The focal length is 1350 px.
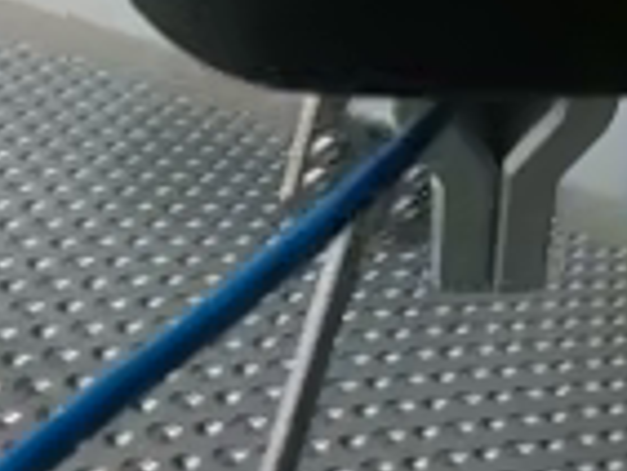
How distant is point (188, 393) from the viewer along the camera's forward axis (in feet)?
1.35

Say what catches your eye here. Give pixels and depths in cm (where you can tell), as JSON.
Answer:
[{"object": "thin post", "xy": [282, 437], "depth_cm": 30.4}, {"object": "blue cable", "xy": [95, 419]}]

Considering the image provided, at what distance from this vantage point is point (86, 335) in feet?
1.39

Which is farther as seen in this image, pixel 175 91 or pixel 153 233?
pixel 175 91

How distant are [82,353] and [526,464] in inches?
5.61

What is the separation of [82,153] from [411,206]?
0.30 meters

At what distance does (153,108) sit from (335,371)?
0.22 meters

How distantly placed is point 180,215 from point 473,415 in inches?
5.86

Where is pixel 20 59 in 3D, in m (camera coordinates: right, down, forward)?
(-0.136, -0.082, 0.637)

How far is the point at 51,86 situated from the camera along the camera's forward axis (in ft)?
2.02

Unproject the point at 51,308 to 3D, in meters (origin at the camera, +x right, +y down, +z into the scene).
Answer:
(-0.083, 0.023, 0.434)

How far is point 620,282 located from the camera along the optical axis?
59.3 cm

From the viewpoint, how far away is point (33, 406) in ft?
1.25

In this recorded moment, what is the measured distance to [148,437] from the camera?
38.3 centimetres

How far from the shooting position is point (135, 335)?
1.418ft

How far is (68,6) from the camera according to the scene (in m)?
1.21
